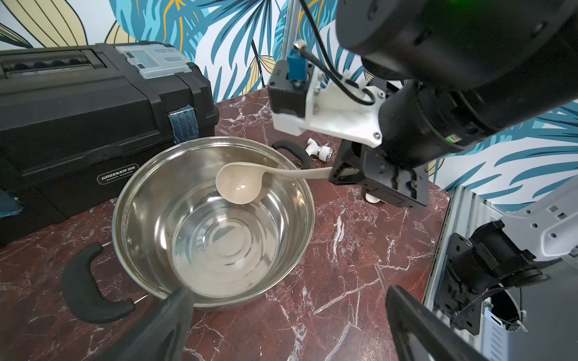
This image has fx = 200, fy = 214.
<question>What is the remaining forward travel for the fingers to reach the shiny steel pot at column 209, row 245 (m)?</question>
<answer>About 0.21 m, forward only.</answer>
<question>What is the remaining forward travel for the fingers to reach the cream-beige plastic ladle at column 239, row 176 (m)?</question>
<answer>About 0.28 m, forward only.</answer>
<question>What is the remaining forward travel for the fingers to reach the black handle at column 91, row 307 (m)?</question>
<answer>About 0.05 m, forward only.</answer>
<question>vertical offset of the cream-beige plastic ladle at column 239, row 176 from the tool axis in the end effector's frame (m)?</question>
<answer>The gripper's vertical error to the cream-beige plastic ladle at column 239, row 176, expressed in its own frame, is 0.08 m down.</answer>
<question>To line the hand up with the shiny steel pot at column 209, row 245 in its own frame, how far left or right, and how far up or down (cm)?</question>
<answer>To line the gripper up with the shiny steel pot at column 209, row 245 in its own frame, it should move 14 cm to the left and 17 cm down.</answer>
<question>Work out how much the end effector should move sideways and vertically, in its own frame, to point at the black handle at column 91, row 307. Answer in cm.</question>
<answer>The alignment correction needed for the black handle at column 91, row 307 in the gripper's own frame is 17 cm to the left and 9 cm down.</answer>
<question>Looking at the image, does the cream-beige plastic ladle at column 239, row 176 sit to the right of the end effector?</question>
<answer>Nope</answer>
